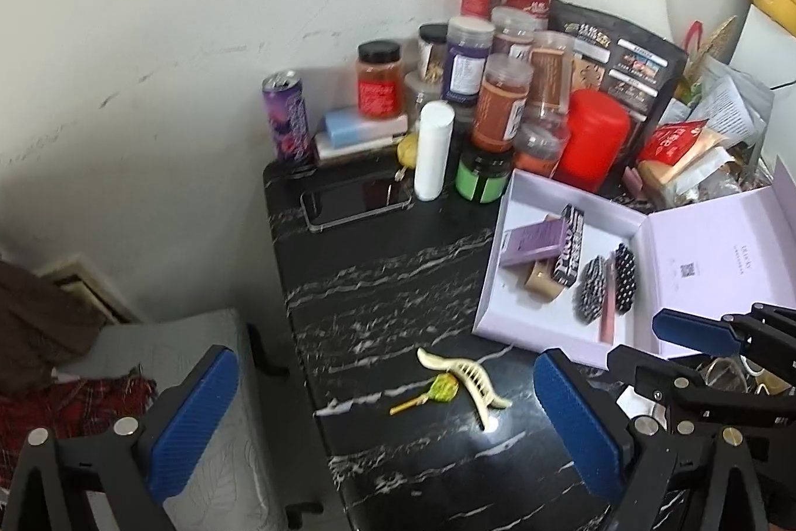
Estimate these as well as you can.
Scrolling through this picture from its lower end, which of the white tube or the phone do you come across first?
the phone
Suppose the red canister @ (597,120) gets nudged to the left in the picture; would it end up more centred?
yes
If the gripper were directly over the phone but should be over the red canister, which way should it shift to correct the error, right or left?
right
